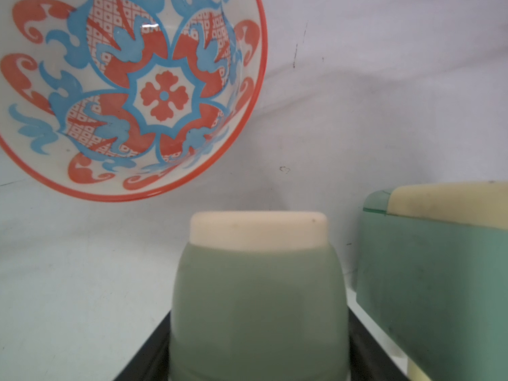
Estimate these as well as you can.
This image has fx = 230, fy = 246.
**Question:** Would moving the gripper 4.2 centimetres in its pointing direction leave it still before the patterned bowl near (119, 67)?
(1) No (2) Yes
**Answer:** 2

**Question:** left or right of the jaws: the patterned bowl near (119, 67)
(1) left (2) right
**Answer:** 1

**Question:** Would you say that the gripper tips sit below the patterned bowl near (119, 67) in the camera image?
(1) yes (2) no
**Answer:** 1

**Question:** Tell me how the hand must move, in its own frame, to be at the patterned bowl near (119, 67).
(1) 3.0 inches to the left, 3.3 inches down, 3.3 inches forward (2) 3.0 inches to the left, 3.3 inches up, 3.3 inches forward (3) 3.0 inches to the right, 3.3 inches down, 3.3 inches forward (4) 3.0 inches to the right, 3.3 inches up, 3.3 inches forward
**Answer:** 2

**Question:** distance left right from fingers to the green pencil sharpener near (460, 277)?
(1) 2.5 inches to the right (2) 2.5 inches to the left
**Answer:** 1

